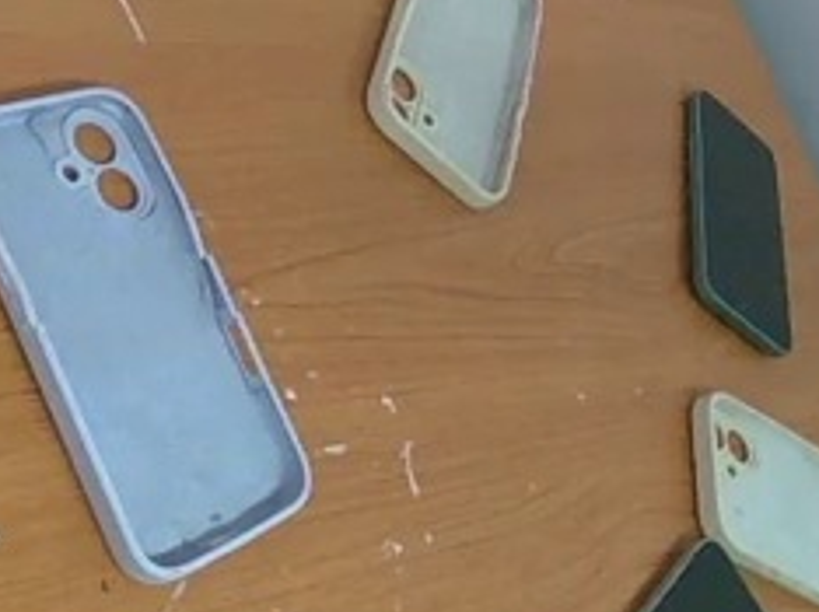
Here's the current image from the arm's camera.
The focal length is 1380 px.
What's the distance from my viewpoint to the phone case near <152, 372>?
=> 42.4 cm, roughly.
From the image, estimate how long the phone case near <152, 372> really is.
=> I'd put the phone case near <152, 372> at 15.3 cm.
